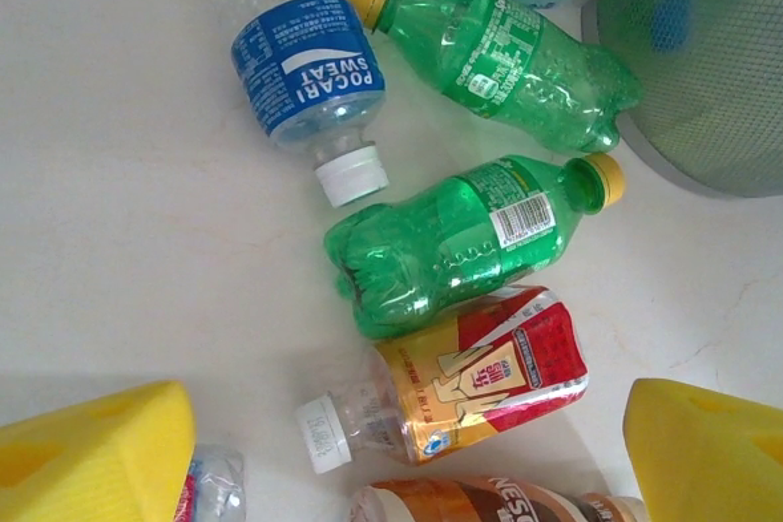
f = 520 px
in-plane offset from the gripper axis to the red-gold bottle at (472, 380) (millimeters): right by 29 and down by 89
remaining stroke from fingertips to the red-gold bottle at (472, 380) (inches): 4.0
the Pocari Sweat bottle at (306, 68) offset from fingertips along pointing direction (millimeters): 154
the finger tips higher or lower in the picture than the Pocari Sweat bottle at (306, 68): lower
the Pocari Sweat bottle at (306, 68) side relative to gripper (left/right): left
